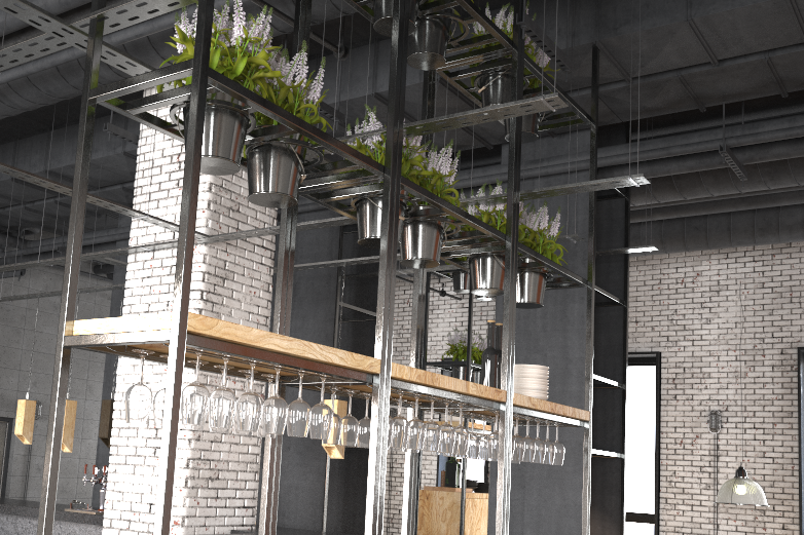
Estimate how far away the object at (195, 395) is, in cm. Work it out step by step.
Edge pixels: (200, 355), (189, 425)
Real size ≈ 27.6 cm
Size in pixels = √((200 - 189)² + (425 - 355)²) = 71 px
Focal length ≈ 910 px
Depth = focal length · real size / size in pixels = 910 · 27.6 / 71 = 353.7 cm
